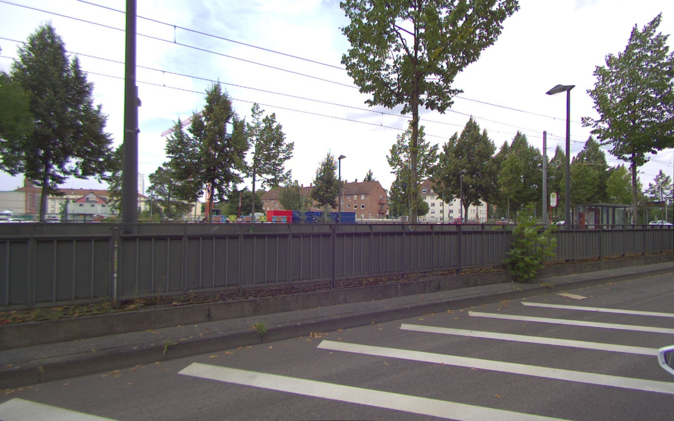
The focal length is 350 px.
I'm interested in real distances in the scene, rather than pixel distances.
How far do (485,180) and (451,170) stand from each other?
4546 millimetres

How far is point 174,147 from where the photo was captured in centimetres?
2505

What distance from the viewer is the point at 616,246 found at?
34.0ft

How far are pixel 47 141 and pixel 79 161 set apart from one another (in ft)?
8.96

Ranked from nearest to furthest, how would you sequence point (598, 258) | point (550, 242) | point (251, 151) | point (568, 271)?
1. point (550, 242)
2. point (568, 271)
3. point (598, 258)
4. point (251, 151)

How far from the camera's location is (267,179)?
1761 cm

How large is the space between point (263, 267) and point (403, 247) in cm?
254

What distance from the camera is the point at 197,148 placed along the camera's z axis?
24.8 meters

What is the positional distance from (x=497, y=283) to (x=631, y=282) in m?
3.75

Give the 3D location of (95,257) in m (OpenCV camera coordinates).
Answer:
(-2.70, 0.47, 3.82)

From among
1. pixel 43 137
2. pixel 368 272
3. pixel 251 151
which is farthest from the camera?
pixel 43 137

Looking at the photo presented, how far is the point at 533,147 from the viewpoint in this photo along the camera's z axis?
46.3 metres

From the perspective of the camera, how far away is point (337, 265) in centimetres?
542

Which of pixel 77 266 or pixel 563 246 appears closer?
pixel 77 266

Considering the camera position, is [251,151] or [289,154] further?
[289,154]

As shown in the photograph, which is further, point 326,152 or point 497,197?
point 497,197

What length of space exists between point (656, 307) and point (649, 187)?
1913 inches

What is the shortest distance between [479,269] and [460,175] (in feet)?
110

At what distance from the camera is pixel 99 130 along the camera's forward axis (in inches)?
870

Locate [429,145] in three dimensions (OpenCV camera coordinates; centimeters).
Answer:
(554, -400, 2120)

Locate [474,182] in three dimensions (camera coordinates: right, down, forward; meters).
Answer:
(16.11, -3.50, 41.18)

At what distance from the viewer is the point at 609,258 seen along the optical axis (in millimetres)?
9752

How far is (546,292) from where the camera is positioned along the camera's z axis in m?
6.84
